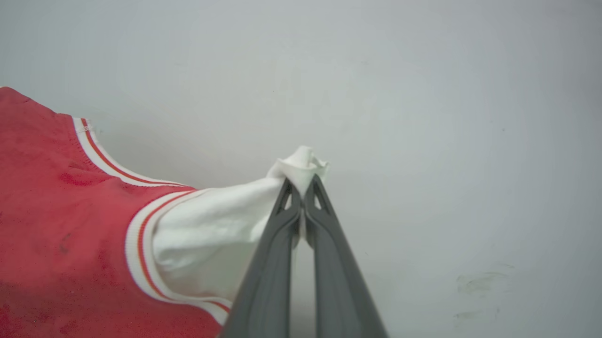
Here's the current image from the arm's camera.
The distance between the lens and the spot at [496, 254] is 0.387 m.
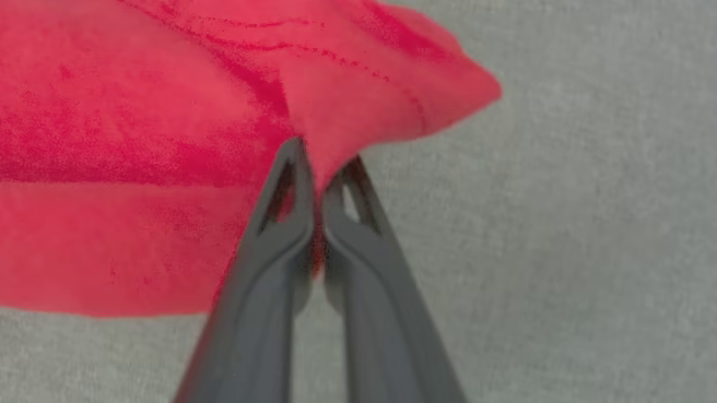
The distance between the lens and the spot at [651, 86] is 0.210 m.
